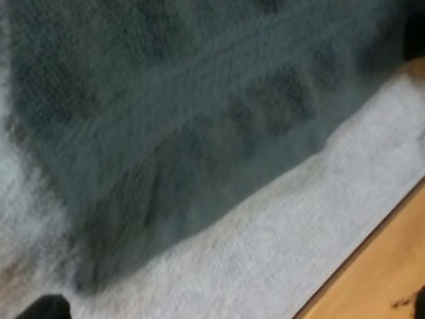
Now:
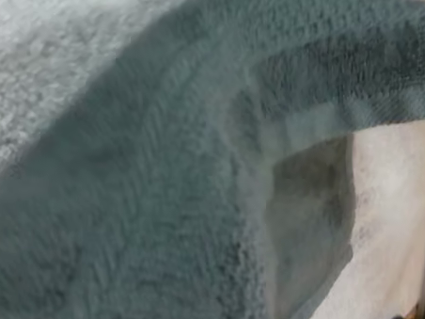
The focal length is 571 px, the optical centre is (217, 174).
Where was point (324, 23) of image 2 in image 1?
out of view
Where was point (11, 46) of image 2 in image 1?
out of view
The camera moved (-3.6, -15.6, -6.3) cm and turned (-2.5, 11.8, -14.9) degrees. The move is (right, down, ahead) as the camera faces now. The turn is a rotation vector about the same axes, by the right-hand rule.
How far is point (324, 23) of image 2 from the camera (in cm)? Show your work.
Same point in image 1: out of view, so can't triangulate
Depth by eye: about 15.3 cm
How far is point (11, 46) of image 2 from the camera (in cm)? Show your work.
Same point in image 1: out of view, so can't triangulate
Depth by eye: about 16.2 cm
